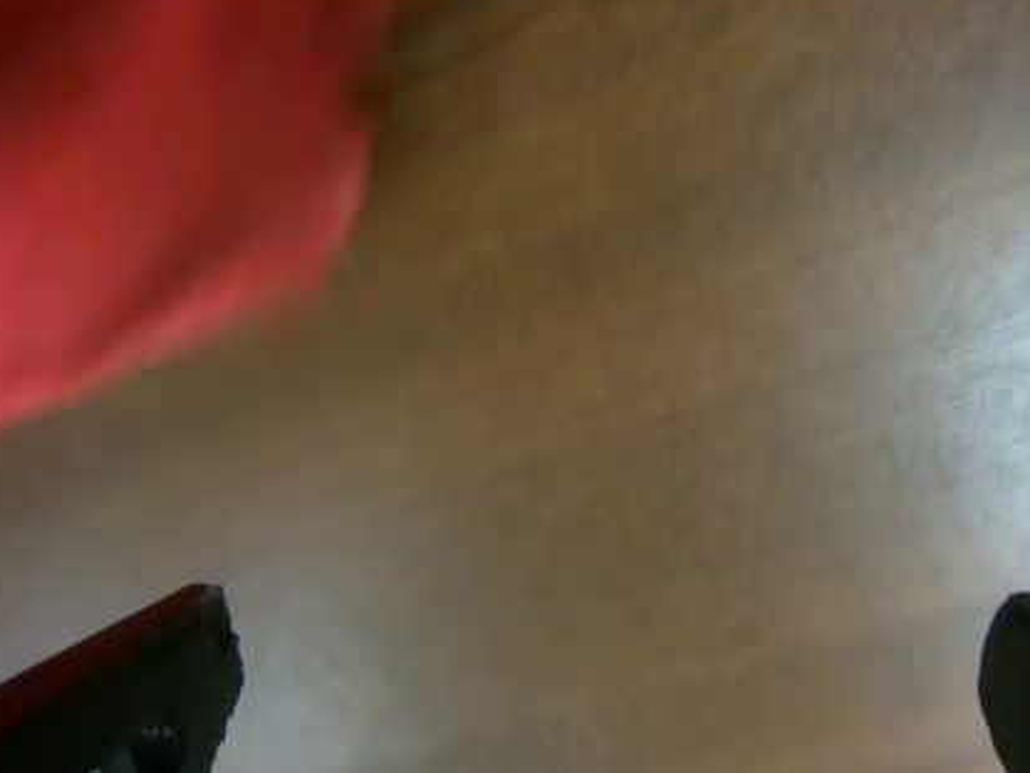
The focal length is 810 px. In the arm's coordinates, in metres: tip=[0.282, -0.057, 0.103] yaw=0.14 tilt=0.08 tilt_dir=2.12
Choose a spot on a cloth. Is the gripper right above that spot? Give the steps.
Cloth: at (102, 50)
Going straight down, the gripper lands at: (627, 319)
Gap right in the image ≈ -0.121 m
Gap up in the image ≈ 0.063 m
Image right, in the arm's axes = (cos(yaw), sin(yaw)) = (cos(0.14), sin(0.14)) = (0.990, 0.140)
Image up, in the arm's axes = (-sin(yaw), cos(yaw)) = (-0.140, 0.990)
Move = gap right × image right + gap up × image up = -0.121 × (0.990, 0.140) + 0.063 × (-0.140, 0.990) = (-0.129, 0.045) m
Goal = tip + move = (0.282, -0.057) + (-0.129, 0.045) = (0.153, -0.012) m
Length of the move = √((-0.129)² + 0.045²) = 0.137 m
Lined up (within 0.02 m)? 0.137 ≥ 0.02, so no
